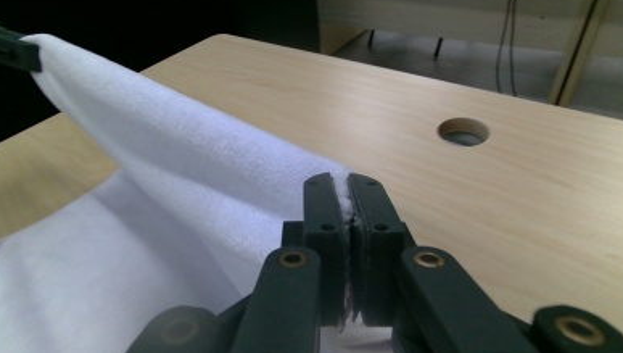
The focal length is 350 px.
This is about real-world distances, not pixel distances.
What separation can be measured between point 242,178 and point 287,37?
4.313 ft

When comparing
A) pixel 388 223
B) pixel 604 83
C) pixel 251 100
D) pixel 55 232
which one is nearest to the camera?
pixel 388 223

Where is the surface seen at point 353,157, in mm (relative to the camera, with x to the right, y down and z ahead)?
(43, -20, 358)

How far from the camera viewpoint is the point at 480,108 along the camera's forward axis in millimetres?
383

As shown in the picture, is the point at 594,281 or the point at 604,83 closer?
the point at 594,281

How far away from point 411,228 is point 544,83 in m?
1.535

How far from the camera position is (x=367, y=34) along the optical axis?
2.180 m

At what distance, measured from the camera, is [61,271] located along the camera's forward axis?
0.998ft

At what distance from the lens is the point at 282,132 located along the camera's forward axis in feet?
1.354

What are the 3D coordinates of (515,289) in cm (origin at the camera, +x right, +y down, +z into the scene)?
(13.7, 7.5, 23.2)

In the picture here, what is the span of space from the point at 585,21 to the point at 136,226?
1436 mm

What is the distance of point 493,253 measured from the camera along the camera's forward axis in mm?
254

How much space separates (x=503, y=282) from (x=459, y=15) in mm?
1397

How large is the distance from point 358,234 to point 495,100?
14.76 inches

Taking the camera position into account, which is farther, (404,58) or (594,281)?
(404,58)

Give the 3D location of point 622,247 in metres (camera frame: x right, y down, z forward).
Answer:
(0.215, 0.049, 0.241)

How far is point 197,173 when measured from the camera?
0.186 m

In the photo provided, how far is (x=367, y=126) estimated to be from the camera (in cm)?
39.2

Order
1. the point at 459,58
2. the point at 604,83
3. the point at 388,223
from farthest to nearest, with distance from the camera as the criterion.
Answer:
the point at 459,58 → the point at 604,83 → the point at 388,223

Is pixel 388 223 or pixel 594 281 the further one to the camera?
pixel 594 281

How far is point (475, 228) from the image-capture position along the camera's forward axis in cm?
27.3

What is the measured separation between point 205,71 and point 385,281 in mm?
571

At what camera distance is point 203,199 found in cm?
18.6
